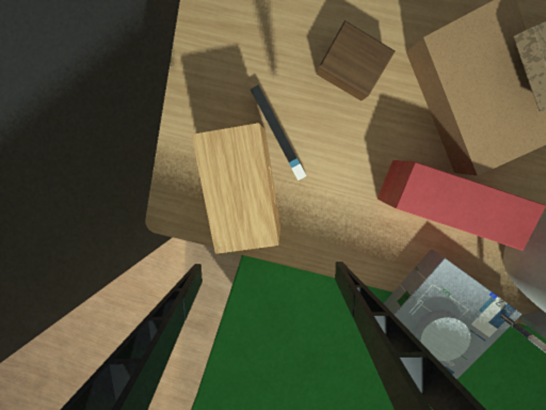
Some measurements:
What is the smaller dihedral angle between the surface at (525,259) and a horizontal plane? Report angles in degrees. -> ~82 degrees
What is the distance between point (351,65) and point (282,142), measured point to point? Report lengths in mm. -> ~81 mm
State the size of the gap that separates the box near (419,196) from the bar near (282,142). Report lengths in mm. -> ~70 mm
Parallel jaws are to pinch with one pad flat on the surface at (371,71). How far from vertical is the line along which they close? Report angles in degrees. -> ~0 degrees
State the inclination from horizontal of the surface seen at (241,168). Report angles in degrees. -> ~0 degrees
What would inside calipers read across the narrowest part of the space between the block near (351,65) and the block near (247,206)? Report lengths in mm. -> ~64 mm
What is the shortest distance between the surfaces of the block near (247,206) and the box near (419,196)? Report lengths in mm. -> ~92 mm
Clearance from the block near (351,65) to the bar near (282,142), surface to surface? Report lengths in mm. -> ~48 mm
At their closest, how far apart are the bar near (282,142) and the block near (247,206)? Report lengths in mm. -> ~5 mm
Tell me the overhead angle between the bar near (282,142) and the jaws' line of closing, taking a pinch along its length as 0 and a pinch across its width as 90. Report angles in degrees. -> ~62 degrees
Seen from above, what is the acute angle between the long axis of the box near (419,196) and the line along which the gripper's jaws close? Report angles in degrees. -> ~19 degrees
